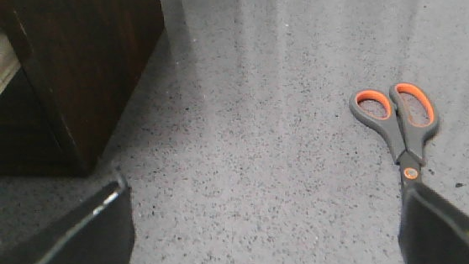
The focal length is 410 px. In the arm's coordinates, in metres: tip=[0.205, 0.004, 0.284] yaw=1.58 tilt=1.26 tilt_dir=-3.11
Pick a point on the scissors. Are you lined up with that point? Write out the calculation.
Scissors: at (398, 124)
Spot straight below the gripper: below the image
Gap right in the image ~ 0.104 m
Gap up in the image ~ 0.207 m
Image right, in the arm's axes = (cos(yaw), sin(yaw)) = (cos(1.58), sin(1.58)) = (-0.009, 1.000)
Image up, in the arm's axes = (-sin(yaw), cos(yaw)) = (-1.000, -0.009)
Move = gap right * image right + gap up * image up = 0.104 * (-0.009, 1.000) + 0.207 * (-1.000, -0.009) = (-0.208, 0.102) m
New position = tip + move = (0.205, 0.004) + (-0.208, 0.102) = (-0.003, 0.106) m
Length of the move = sqrt((-0.208)**2 + 0.102**2) = 0.232 m
Lined up (within 0.02 m)? 0.232 >= 0.02, so no
